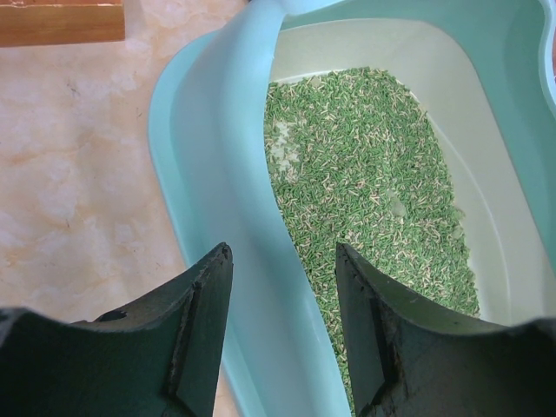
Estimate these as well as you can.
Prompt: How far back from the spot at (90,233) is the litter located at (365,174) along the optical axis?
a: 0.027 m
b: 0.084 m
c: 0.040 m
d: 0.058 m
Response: b

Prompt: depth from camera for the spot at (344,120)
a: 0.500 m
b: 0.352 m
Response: b

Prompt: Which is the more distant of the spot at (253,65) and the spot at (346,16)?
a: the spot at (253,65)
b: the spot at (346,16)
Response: b

